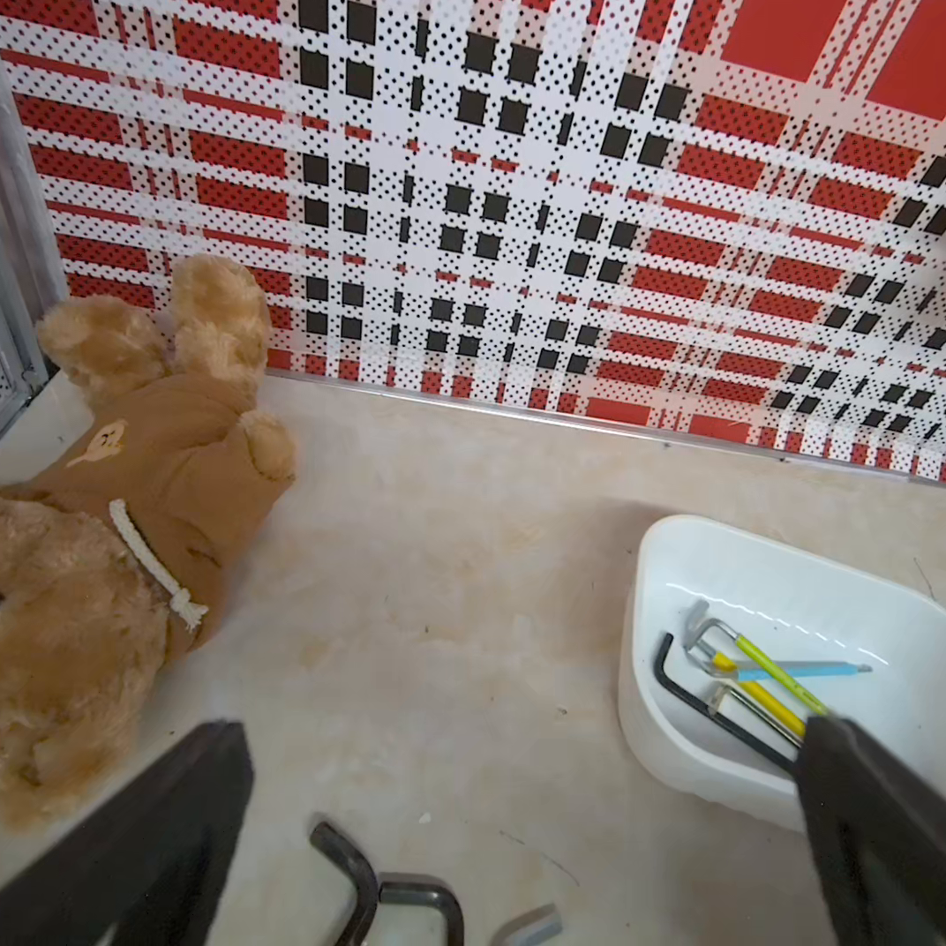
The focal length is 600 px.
1. How far forward is the brown teddy bear, measured from the fingertips along where the gripper points? Use a full sentence.
The axial distance from the jaws to the brown teddy bear is 6 inches.
2. How far to the side of the end effector does the brown teddy bear lie? Use a full sentence.
To line the gripper up with the brown teddy bear, it needs to move 8 inches to the left.
